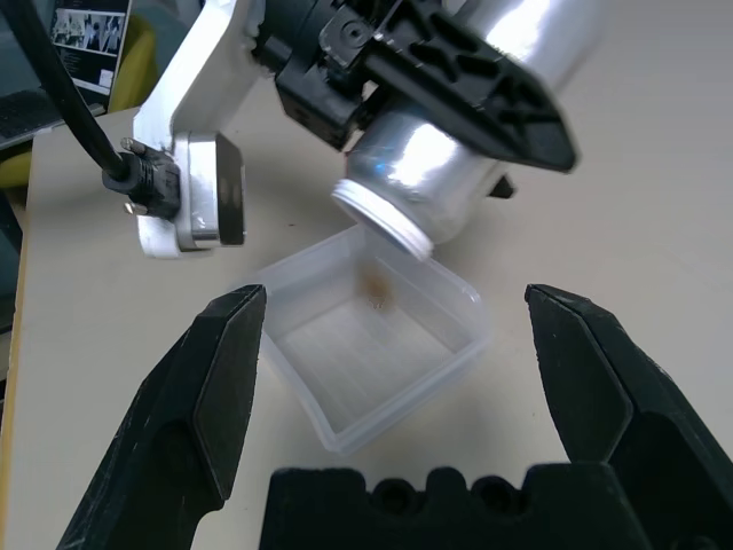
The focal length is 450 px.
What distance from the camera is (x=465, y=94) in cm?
13.6

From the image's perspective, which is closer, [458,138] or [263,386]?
[458,138]

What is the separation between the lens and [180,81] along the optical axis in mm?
153

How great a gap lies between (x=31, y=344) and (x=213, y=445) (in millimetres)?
246

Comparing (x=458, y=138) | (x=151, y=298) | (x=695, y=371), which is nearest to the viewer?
(x=458, y=138)

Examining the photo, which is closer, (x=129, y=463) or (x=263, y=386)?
(x=129, y=463)

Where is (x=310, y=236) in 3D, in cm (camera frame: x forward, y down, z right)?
(31.9, -2.8, -3.3)

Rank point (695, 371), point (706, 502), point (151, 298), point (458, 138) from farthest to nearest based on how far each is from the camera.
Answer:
point (151, 298) → point (695, 371) → point (458, 138) → point (706, 502)

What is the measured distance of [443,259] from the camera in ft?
0.925

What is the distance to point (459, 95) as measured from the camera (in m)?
0.136

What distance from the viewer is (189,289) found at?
0.288m

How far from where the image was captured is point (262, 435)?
0.201 metres

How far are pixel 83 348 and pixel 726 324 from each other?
0.341 metres

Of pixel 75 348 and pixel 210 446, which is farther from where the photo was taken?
pixel 75 348

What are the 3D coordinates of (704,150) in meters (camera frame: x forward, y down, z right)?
(0.357, -0.102, 0.279)

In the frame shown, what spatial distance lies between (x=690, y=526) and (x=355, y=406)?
0.148 meters

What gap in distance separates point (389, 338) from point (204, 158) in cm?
13.0

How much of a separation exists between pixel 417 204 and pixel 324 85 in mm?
52

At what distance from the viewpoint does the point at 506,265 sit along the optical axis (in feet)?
0.895

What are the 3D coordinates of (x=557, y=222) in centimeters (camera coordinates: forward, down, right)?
(30.3, -3.7, 13.5)

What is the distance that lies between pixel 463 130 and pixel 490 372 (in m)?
0.120

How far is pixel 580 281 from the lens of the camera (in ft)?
0.836

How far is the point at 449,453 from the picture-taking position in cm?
18.5
